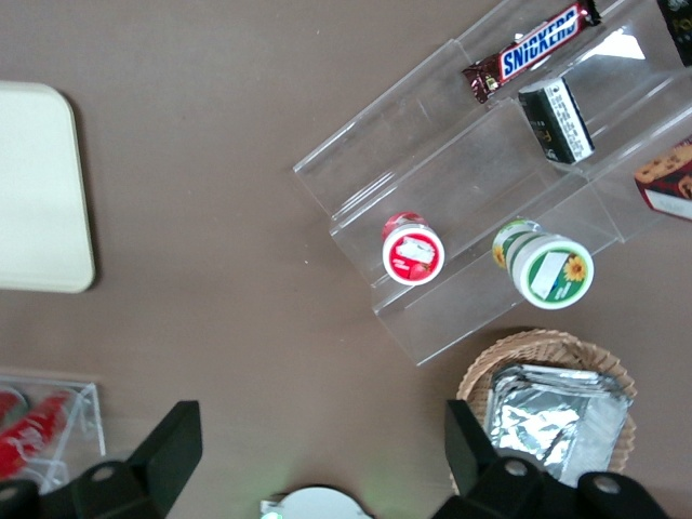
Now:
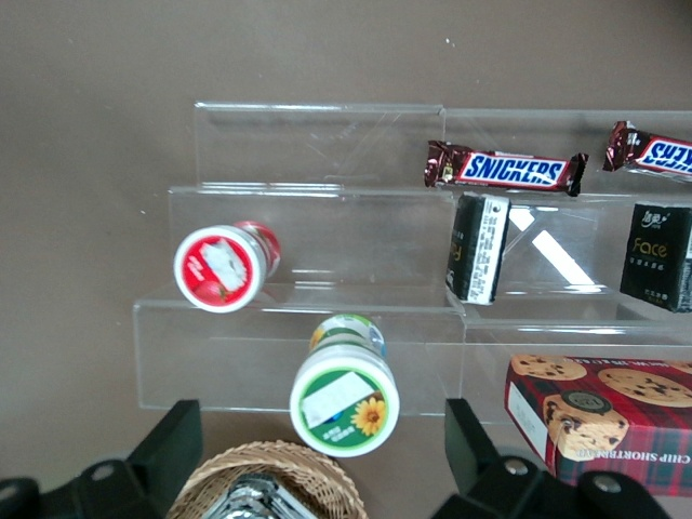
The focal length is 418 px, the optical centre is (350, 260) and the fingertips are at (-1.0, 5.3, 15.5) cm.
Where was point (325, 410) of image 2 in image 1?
[547, 283]
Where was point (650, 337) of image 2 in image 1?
out of view
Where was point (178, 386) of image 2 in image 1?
[431, 339]
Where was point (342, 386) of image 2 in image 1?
[548, 264]
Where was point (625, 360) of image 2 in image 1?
out of view
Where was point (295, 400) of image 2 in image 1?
[526, 290]
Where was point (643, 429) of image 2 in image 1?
out of view
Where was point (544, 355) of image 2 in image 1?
[656, 156]
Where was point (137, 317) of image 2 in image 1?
[380, 317]
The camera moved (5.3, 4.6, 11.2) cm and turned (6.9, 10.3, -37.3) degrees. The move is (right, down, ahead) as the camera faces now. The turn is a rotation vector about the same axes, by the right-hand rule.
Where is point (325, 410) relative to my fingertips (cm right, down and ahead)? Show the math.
In image 1: (547, 283)
Lens distortion: small
Without the rotation = (547, 283) rotated by (-6.9, -10.3, 37.3) degrees = (404, 417)
Shift in x = 404 - 325 = 79 px
Pixels from centre = 404 - 350 = 54 px
Depth = (focal length * move right - pixels from centre * move ahead) / shift = (418 * 5.3 - 54 * 11.2) / 79 = (2215.4 - 604.8) / 79 = 1610.6 / 79 = 20.4 cm
Right of the camera = (x - centre x) * depth / focal length = (325 - 350) * 20.4 / 418 = -1.2 cm
Down from the camera = (y - centre y) * depth / focal length = (410 - 260) * 20.4 / 418 = 7.3 cm
From the fingertips = (right, down, depth) - fingertips = (-1.2, 7.3, 20.4) - (-1.0, 5.3, 15.5) = (-0.2, 2.0, 4.9) cm
Between the fingers? no
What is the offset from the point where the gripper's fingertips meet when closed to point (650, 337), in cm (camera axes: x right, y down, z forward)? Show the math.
In image 1: out of view, so can't triangulate
Depth by eye: about 29.9 cm
Right of the camera: about 21.7 cm
Down from the camera: about 5.6 cm
From the fingertips = (right, down, depth) - fingertips = (21.7, 5.6, 29.9) - (-1.0, 5.3, 15.5) = (22.7, 0.3, 14.4) cm
Between the fingers? no
